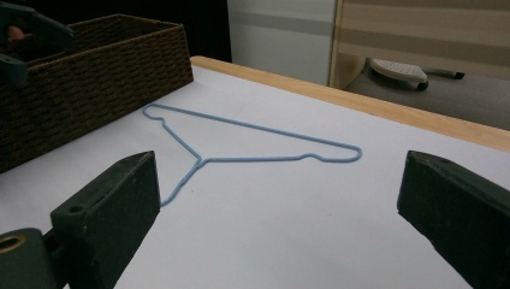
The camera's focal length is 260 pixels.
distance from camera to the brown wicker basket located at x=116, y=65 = 0.439 meters.
